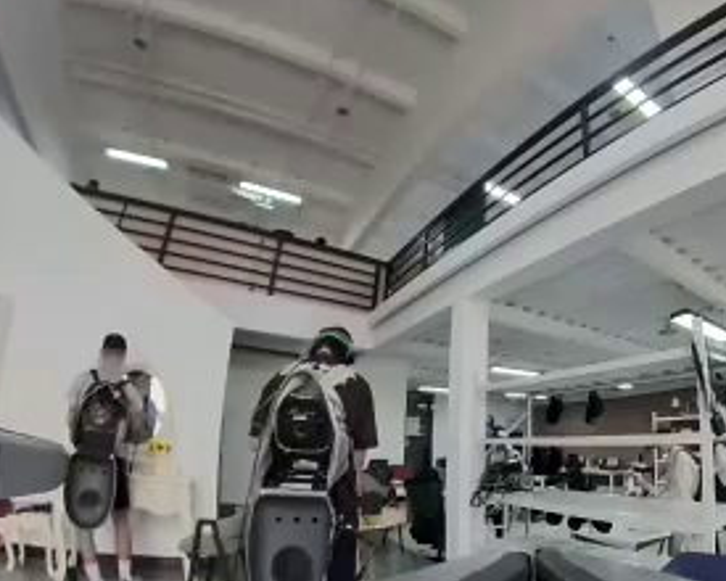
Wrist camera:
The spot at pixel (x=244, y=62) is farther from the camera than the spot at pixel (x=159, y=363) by 7 feet.
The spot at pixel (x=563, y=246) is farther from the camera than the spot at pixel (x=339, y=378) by 2 feet.
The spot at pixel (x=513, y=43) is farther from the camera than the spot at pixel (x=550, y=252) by 6 feet.
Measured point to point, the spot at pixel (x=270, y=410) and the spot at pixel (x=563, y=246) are 6 feet apart.
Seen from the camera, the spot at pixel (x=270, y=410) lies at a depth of 5 feet.
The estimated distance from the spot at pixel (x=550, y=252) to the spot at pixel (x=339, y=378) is 5 feet.
